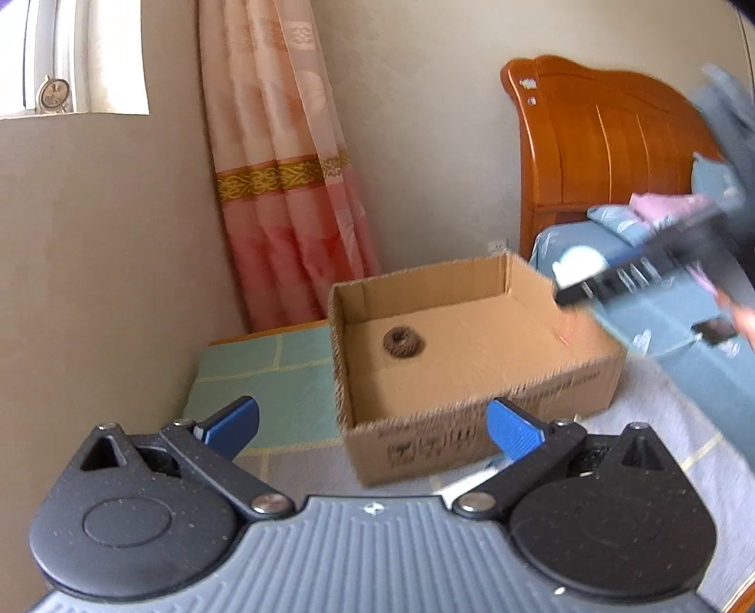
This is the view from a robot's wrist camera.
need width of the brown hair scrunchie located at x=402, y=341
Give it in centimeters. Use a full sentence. To grasp the brown hair scrunchie located at x=402, y=341, the gripper must open about 4.2 cm.
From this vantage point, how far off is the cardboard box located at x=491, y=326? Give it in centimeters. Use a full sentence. The camera depth at the cardboard box located at x=491, y=326 is 42.3 cm.
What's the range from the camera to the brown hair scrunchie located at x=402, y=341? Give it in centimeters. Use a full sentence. From the viewpoint of this photo, the brown hair scrunchie located at x=402, y=341 is 39.5 cm away.
